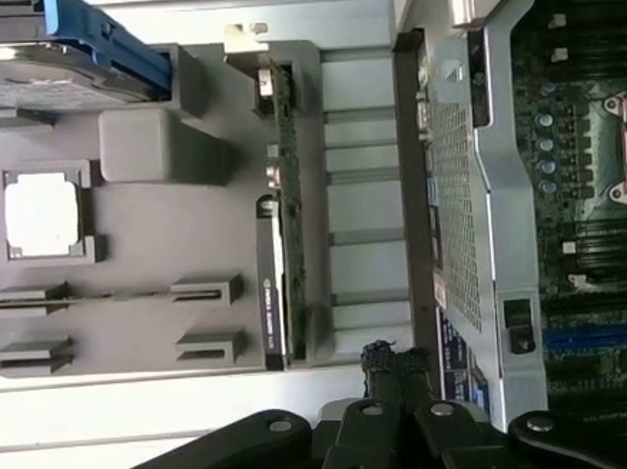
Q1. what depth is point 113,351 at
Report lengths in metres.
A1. 0.382

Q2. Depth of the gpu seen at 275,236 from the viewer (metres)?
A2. 0.291

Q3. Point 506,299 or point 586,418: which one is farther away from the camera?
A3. point 586,418

